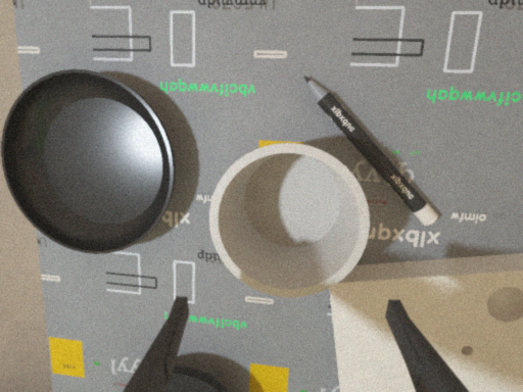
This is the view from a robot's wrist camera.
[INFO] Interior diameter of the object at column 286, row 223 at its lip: 7 cm
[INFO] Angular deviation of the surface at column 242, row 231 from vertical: 6 degrees
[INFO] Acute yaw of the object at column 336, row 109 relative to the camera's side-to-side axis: 47 degrees
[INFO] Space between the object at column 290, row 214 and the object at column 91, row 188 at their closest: 4 cm
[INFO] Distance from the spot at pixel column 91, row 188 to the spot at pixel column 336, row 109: 18 cm
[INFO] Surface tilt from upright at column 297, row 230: 90 degrees
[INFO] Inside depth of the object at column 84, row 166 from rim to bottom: 2 cm
